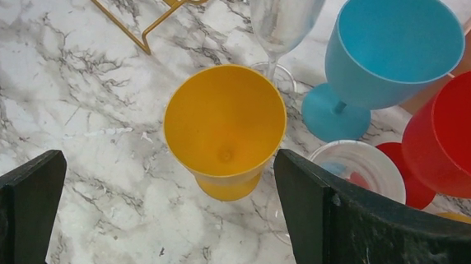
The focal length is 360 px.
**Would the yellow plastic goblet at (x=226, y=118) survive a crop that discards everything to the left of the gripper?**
yes

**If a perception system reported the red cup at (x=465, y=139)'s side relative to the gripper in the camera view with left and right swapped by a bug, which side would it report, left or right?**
left

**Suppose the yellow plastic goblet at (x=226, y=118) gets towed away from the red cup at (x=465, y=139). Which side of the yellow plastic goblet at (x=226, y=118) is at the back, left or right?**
right

